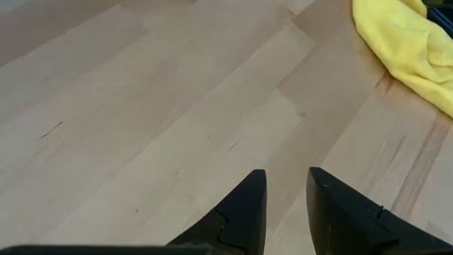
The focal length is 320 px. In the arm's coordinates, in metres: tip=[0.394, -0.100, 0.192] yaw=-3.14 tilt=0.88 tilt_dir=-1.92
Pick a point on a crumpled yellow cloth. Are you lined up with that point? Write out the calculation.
Crumpled yellow cloth: pixel (420, 37)
Where the gripper would land if it went straight down: (175, 245)
Error right in the image ~ 0.288 m
Error up in the image ~ 0.272 m
Image right, in the arm's axes = (cos(yaw), sin(yaw)) = (cos(-3.14), sin(-3.14)) = (-1.000, -0.002)
Image up, in the arm's axes = (-sin(yaw), cos(yaw)) = (0.002, -1.000)
Move = error right * image right + error up * image up = 0.288 * (-1.000, -0.002) + 0.272 * (0.002, -1.000) = (-0.287, -0.273) m
New position = tip + move = (0.394, -0.100) + (-0.287, -0.273) = (0.107, -0.373) m
Length of the move = sqrt((-0.287)**2 + (-0.273)**2) = 0.396 m
Lined up (within 0.02 m)? 0.396 >= 0.02, so no
